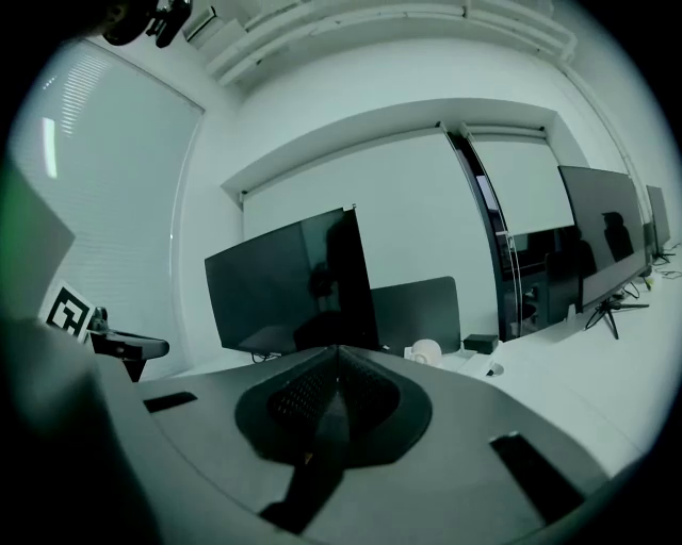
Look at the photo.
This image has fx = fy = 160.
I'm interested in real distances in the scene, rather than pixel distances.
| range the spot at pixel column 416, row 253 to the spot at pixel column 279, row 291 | 529 millimeters. |
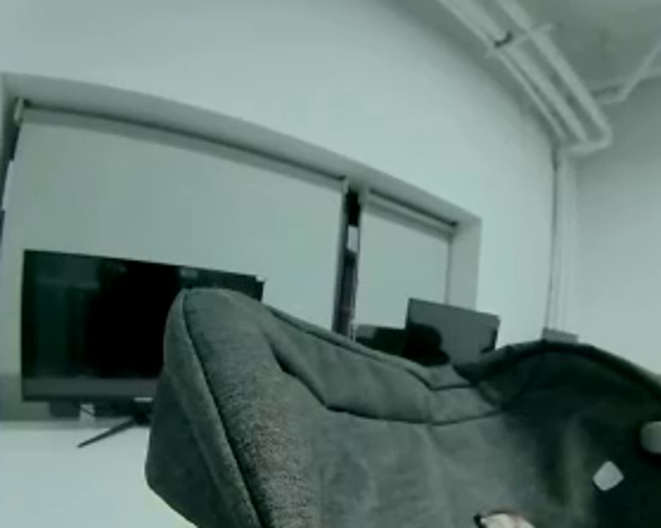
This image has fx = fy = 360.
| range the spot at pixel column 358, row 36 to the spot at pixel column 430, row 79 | 460 millimeters. |
